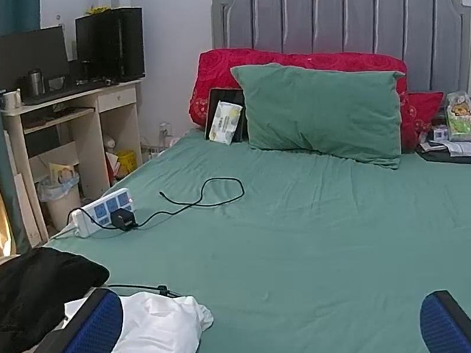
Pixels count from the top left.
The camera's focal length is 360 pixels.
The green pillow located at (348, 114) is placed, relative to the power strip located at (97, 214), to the right in this shot.
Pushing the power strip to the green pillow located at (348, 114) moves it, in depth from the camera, farther
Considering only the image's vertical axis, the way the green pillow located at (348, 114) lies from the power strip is up.
